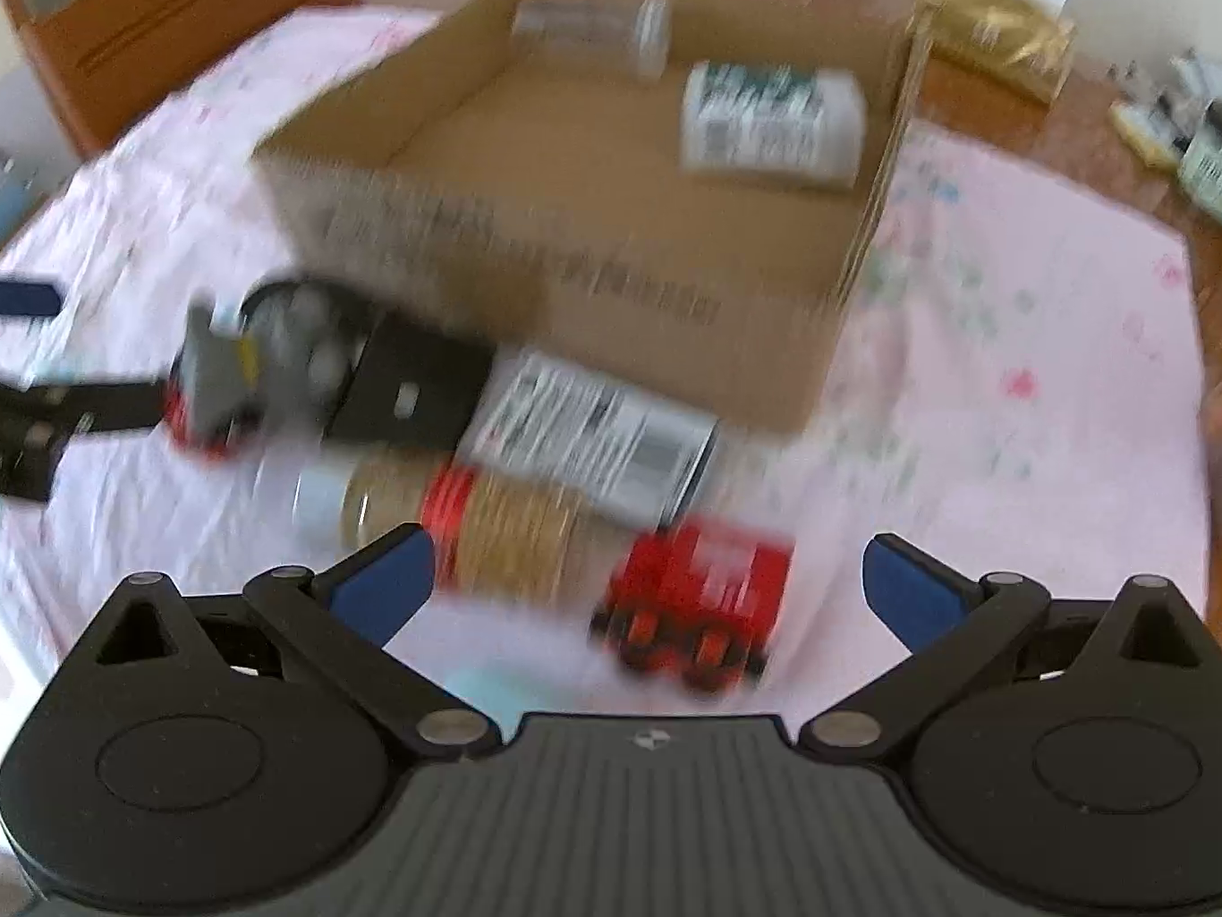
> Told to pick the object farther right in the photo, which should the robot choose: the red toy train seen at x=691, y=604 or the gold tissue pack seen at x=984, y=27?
The gold tissue pack
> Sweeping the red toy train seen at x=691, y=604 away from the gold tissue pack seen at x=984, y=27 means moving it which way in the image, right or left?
Left
